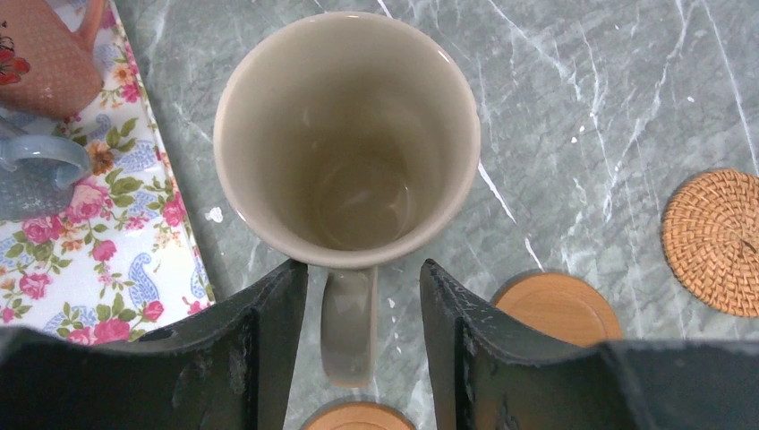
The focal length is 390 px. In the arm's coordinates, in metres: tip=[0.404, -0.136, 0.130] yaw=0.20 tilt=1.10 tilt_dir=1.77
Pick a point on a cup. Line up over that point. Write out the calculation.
Cup: pixel (346, 127)
Where the gripper would land: (362, 262)
Gap right in the picture: about -0.009 m
Gap up in the picture: about 0.062 m
Picture right, in the arm's axes = (cos(yaw), sin(yaw)) = (cos(0.20), sin(0.20)) = (0.980, 0.199)
Picture up, in the arm's axes = (-sin(yaw), cos(yaw)) = (-0.199, 0.980)
Move = gap right * picture right + gap up * picture up = -0.009 * (0.980, 0.199) + 0.062 * (-0.199, 0.980) = (-0.021, 0.059) m
Goal = tip + move = (0.404, -0.136) + (-0.021, 0.059) = (0.383, -0.077) m
Length of the move = sqrt((-0.021)^2 + 0.059^2) = 0.063 m
Lined up before the move (within 0.02 m)? 0.063 >= 0.02, so no
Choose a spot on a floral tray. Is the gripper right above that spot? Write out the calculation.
Floral tray: pixel (104, 278)
Where the gripper would land: (362, 262)
Gap right in the picture: about -0.180 m
Gap up in the picture: about -0.001 m
Picture right, in the arm's axes = (cos(yaw), sin(yaw)) = (cos(0.20), sin(0.20)) = (0.980, 0.199)
Picture up, in the arm's axes = (-sin(yaw), cos(yaw)) = (-0.199, 0.980)
Move = gap right * picture right + gap up * picture up = -0.180 * (0.980, 0.199) + (-0.001) * (-0.199, 0.980) = (-0.176, -0.037) m
Goal = tip + move = (0.404, -0.136) + (-0.176, -0.037) = (0.228, -0.173) m
Length of the move = sqrt((-0.176)^2 + (-0.037)^2) = 0.180 m
Lined up (within 0.02 m)? 0.180 >= 0.02, so no
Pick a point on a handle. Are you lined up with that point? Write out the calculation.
Handle: pixel (349, 304)
Where the gripper would land: (362, 262)
Gap right in the picture: about -0.004 m
Gap up in the picture: about -0.015 m
Picture right, in the arm's axes = (cos(yaw), sin(yaw)) = (cos(0.20), sin(0.20)) = (0.980, 0.199)
Picture up, in the arm's axes = (-sin(yaw), cos(yaw)) = (-0.199, 0.980)
Move = gap right * picture right + gap up * picture up = -0.004 * (0.980, 0.199) + (-0.015) * (-0.199, 0.980) = (-0.001, -0.015) m
Goal = tip + move = (0.404, -0.136) + (-0.001, -0.015) = (0.403, -0.151) m
Length of the move = sqrt((-0.001)^2 + (-0.015)^2) = 0.015 m
Lined up (within 0.02 m)? 0.015 < 0.02, so yes
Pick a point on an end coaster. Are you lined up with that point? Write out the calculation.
End coaster: pixel (549, 300)
Where the gripper would land: (362, 262)
Gap right in the picture: about 0.117 m
Gap up in the picture: about -0.013 m
Picture right, in the arm's axes = (cos(yaw), sin(yaw)) = (cos(0.20), sin(0.20)) = (0.980, 0.199)
Picture up, in the arm's axes = (-sin(yaw), cos(yaw)) = (-0.199, 0.980)
Move = gap right * picture right + gap up * picture up = 0.117 * (0.980, 0.199) + (-0.013) * (-0.199, 0.980) = (0.117, 0.011) m
Goal = tip + move = (0.404, -0.136) + (0.117, 0.011) = (0.521, -0.125) m
Length of the move = sqrt(0.117^2 + 0.011^2) = 0.118 m
Lined up (within 0.02 m)? 0.118 >= 0.02, so no
